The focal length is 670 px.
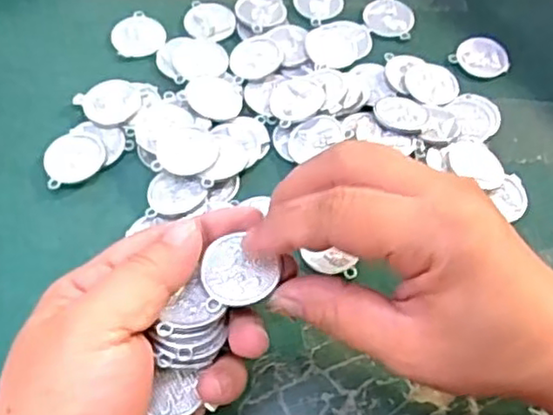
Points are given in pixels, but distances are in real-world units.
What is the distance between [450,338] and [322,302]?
0.046m

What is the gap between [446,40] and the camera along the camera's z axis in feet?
1.277

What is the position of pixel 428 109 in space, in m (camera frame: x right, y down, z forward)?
(0.080, -0.051, 0.348)

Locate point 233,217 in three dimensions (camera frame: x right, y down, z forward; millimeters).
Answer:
(-16, 4, 256)

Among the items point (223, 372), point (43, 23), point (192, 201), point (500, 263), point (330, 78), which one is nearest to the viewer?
point (500, 263)

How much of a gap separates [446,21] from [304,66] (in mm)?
94

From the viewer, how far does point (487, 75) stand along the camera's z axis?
1.231 feet

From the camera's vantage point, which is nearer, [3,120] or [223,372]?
[223,372]

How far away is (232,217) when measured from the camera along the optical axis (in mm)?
256

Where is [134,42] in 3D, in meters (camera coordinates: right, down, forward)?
(-0.080, -0.093, 0.385)

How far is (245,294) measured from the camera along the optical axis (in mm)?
240

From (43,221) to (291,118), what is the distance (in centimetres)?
13.3

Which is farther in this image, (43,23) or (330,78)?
(43,23)

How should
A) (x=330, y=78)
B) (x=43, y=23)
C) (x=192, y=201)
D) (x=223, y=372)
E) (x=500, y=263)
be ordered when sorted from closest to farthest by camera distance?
(x=500, y=263)
(x=223, y=372)
(x=192, y=201)
(x=330, y=78)
(x=43, y=23)

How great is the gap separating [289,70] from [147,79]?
0.077m

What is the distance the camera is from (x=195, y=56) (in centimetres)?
37.7

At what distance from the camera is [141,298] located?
8.77 inches

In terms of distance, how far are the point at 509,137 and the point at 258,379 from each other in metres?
0.187

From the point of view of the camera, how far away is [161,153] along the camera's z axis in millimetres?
332

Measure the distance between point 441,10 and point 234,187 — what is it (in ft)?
0.574

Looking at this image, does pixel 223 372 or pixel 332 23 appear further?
pixel 332 23

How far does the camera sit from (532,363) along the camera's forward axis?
0.696 ft

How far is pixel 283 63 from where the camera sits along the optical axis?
1.220 ft
